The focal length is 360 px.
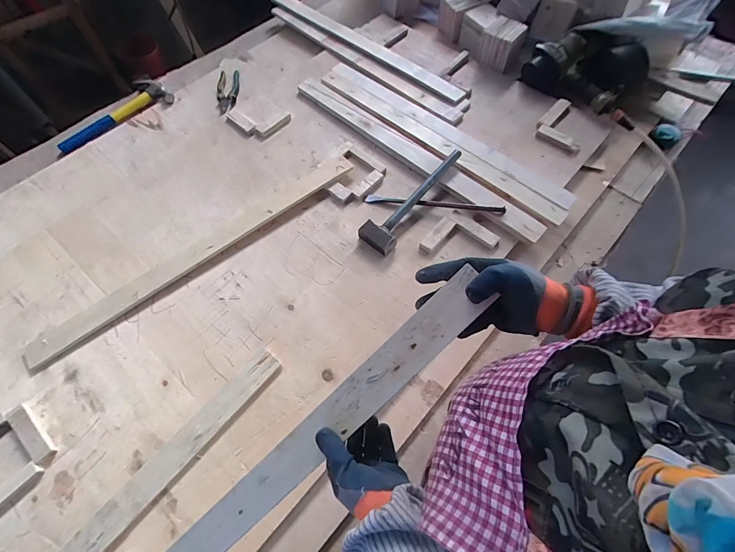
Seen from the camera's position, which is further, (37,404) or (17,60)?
(17,60)

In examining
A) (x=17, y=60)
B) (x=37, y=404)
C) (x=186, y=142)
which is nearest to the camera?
(x=37, y=404)

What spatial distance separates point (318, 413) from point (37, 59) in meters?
2.128

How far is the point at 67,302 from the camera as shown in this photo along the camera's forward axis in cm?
72.4

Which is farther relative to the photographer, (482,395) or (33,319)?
(33,319)

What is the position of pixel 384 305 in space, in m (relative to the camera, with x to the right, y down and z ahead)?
(0.035, 0.059, 0.721)

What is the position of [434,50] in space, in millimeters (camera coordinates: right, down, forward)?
(203, -685, 1083)

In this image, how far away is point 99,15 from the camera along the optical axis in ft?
5.909

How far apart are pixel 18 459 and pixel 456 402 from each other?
0.735 metres

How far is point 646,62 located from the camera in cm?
100.7

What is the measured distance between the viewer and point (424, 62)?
3.466ft

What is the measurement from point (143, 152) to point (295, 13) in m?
0.630

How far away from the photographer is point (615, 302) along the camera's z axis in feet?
1.111

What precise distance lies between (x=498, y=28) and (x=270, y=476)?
1.266 meters

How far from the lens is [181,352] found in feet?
2.239

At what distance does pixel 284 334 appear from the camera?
697 millimetres

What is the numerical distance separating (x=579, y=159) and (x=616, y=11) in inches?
25.67

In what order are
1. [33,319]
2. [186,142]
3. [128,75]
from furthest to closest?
[128,75] > [186,142] > [33,319]

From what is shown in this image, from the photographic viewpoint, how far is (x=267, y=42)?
1137 mm

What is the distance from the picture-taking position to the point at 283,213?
818 mm

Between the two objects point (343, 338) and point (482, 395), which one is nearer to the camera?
point (482, 395)

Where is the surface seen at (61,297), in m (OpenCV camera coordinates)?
(-0.627, 0.045, 0.730)

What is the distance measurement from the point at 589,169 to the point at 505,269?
717 mm
